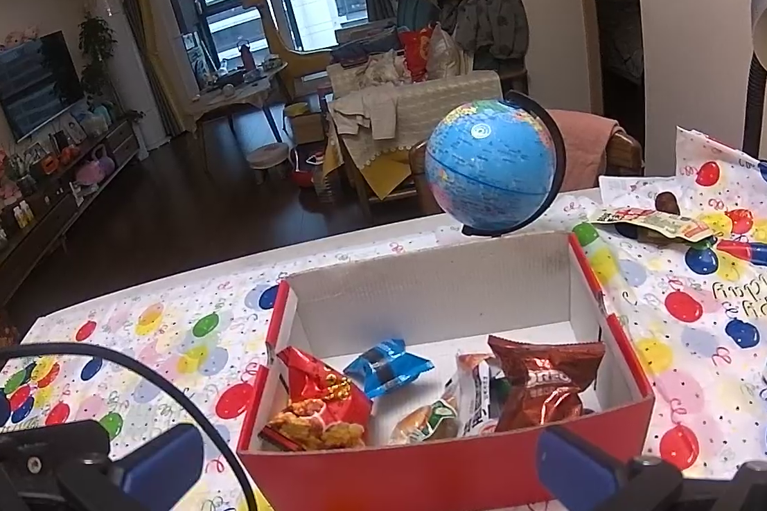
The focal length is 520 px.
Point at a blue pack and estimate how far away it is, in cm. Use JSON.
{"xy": [388, 367], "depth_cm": 46.0}
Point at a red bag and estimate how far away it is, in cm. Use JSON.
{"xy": [322, 405], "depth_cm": 38.0}
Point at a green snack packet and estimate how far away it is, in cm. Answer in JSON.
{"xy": [655, 223], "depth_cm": 55.6}
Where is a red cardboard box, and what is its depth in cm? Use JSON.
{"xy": [426, 481], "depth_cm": 33.6}
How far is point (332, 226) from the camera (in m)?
2.368
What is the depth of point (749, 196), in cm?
51.7
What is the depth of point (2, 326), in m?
2.101
